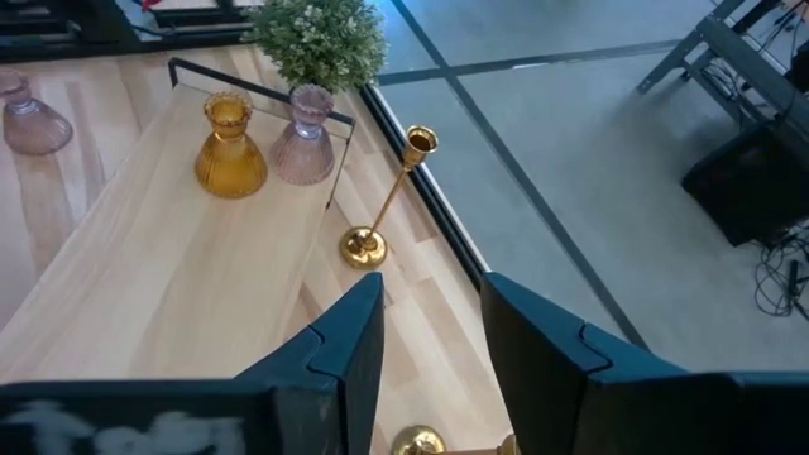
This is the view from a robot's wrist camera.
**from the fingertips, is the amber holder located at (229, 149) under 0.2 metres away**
No.

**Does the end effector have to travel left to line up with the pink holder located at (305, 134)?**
Yes.

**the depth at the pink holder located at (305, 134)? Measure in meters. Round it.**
From the viewpoint of this photo, the pink holder located at (305, 134) is 0.41 metres away.

